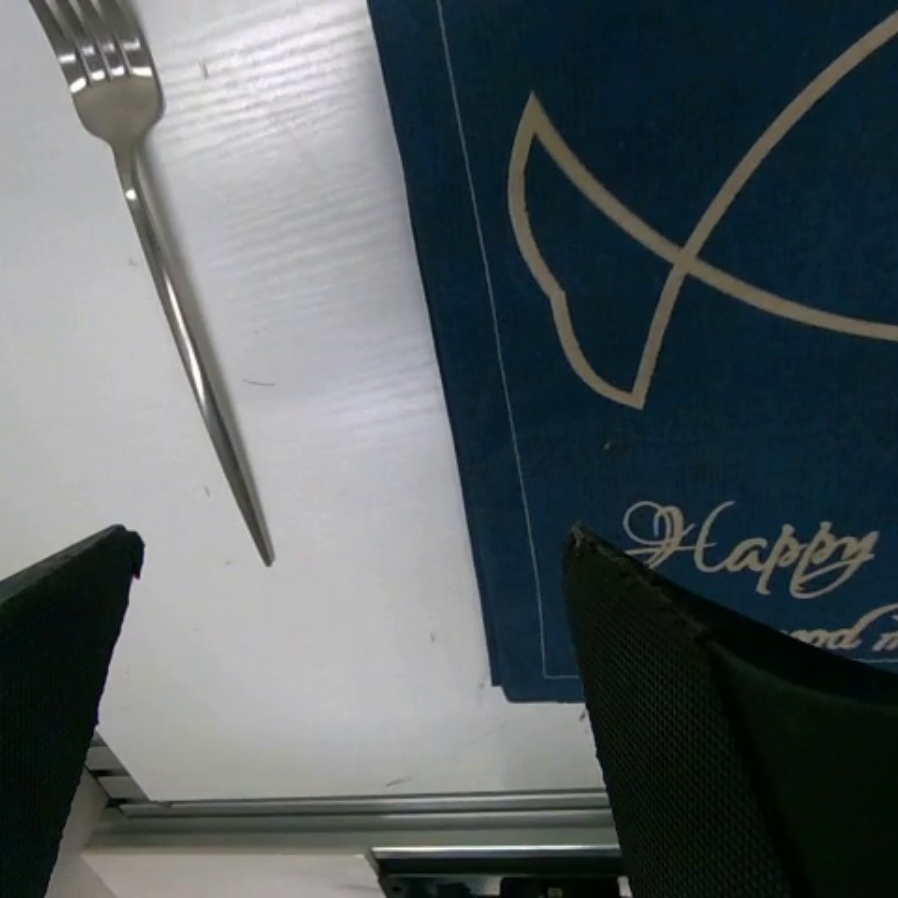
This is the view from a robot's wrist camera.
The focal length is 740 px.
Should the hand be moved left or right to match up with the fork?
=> left
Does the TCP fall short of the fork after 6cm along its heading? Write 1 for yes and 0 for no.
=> 1
